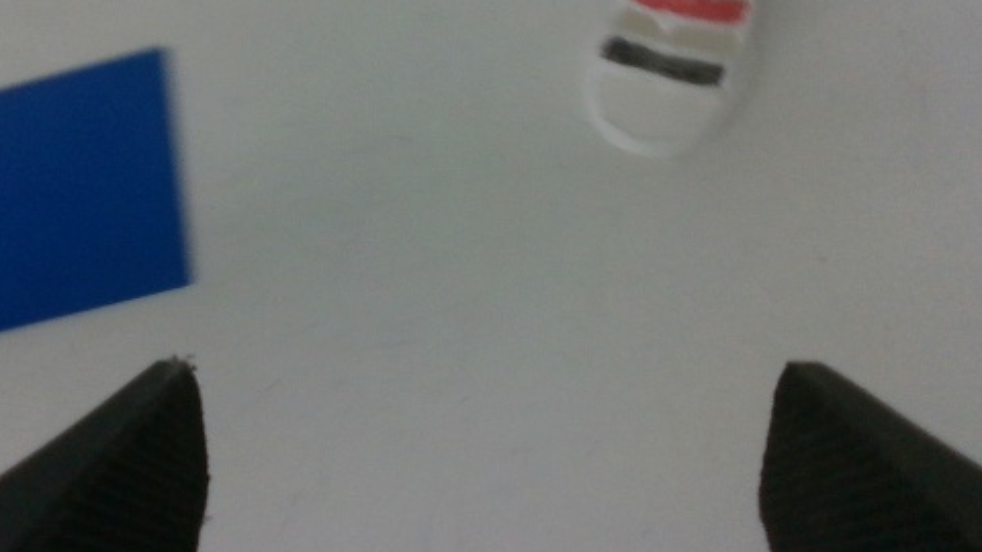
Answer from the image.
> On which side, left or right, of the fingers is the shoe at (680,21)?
Right, that's it.
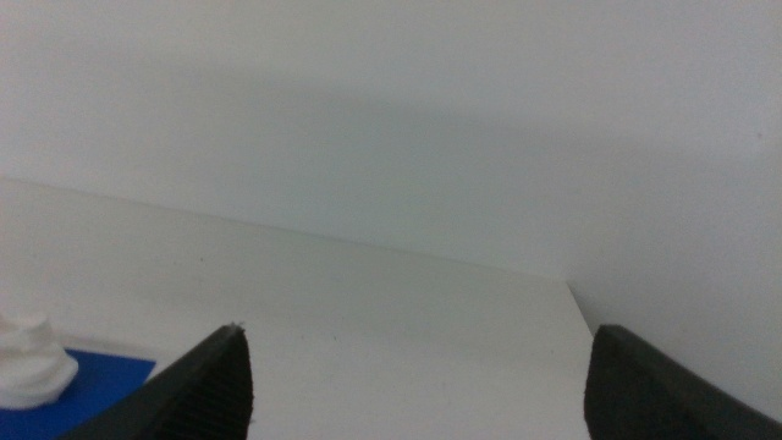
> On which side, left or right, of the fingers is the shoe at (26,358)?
Left, that's it.
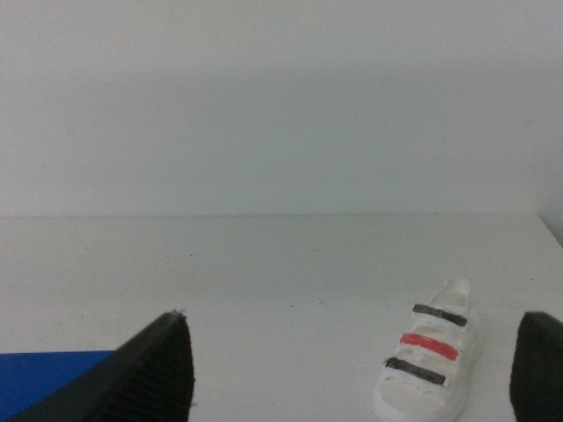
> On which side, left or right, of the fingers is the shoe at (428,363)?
Right, that's it.
